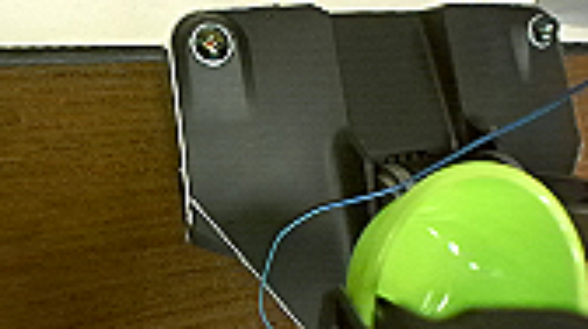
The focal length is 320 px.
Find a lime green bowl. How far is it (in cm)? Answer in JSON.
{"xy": [467, 246], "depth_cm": 15.6}
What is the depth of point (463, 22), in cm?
51.6
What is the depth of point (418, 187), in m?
0.13
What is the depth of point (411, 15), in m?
0.54
